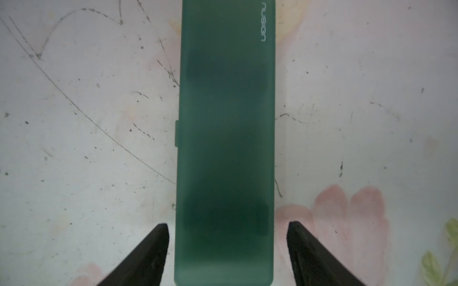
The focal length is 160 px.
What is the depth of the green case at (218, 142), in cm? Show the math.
Physical size ≈ 6.9 cm
Edge pixels: (175, 142), (274, 143)
Apparent size = √((274 - 175)² + (143 - 142)²) = 99 px
Distance from the camera = focal length × physical size / apparent size = 160 × 6.9 / 99 = 11.2 cm
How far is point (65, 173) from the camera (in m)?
0.131
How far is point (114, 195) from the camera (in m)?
0.131
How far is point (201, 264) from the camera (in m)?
0.109
